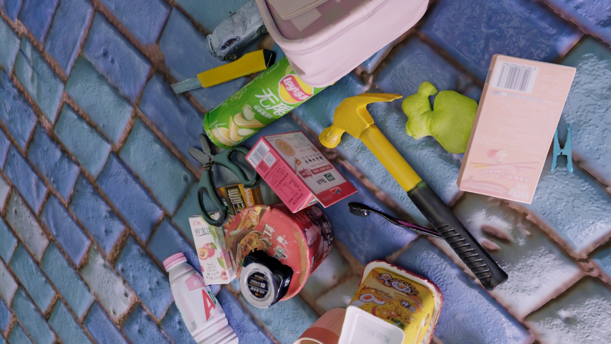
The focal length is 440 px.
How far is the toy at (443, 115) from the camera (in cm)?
54.2
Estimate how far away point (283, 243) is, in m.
0.589
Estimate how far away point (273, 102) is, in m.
0.604
